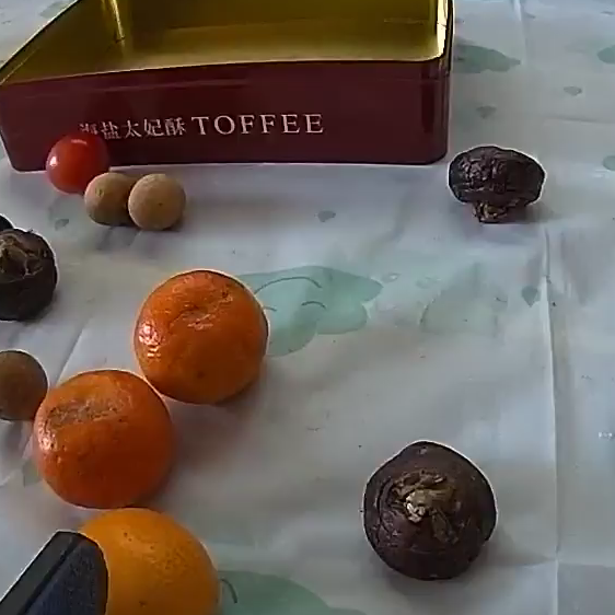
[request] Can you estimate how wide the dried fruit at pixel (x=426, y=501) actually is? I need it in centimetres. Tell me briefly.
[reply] 3.4 cm, roughly.
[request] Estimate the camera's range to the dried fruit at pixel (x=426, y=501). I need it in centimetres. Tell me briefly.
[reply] 16.3 cm, roughly.
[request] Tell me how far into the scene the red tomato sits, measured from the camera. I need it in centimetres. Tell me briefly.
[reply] The depth is 27.9 cm.
